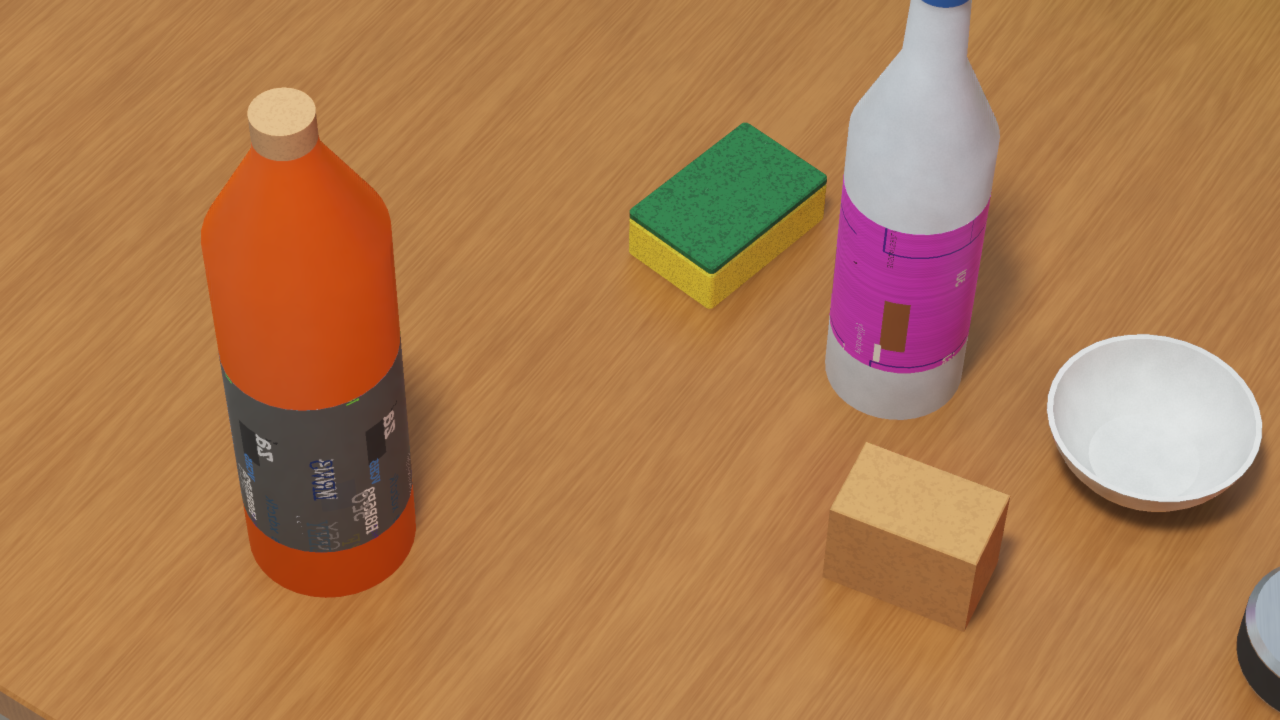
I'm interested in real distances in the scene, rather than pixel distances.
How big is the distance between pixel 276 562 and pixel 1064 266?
486 mm

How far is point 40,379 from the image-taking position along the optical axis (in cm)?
152.3

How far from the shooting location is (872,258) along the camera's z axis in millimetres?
1422

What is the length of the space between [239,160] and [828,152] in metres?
0.348

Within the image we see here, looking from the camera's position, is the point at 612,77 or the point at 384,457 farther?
the point at 612,77

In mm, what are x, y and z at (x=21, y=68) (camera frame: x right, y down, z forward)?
(-375, -177, 1678)

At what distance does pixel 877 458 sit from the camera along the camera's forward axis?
4.655 ft

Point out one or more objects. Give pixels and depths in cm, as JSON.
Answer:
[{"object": "bowl", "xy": [1153, 422], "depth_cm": 150.8}, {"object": "box", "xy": [915, 536], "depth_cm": 138.7}]

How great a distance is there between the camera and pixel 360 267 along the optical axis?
126.1 centimetres

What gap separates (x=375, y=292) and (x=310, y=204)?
0.061 m

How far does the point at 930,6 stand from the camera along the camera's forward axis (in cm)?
131.2

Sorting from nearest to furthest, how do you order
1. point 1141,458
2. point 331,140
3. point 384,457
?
point 384,457 → point 1141,458 → point 331,140

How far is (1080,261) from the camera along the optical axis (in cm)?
158.9

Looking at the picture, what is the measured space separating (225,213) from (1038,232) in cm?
54.4

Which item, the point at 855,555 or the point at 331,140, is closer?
the point at 855,555

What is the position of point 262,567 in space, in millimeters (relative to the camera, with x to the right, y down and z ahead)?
(-196, 108, 1440)

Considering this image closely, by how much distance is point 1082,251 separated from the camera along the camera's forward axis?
5.229ft

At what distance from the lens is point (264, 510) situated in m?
1.390
